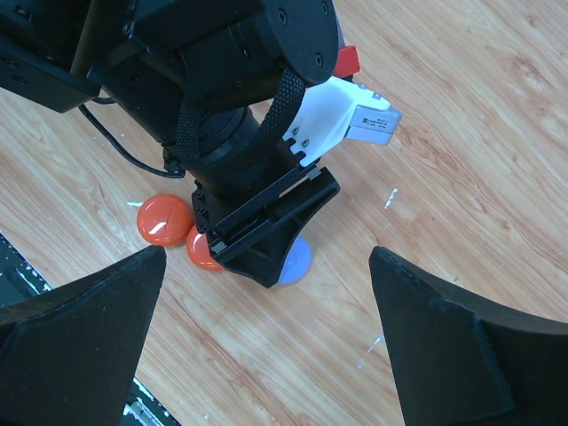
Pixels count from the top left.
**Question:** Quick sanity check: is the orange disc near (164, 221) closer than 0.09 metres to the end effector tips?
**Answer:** no

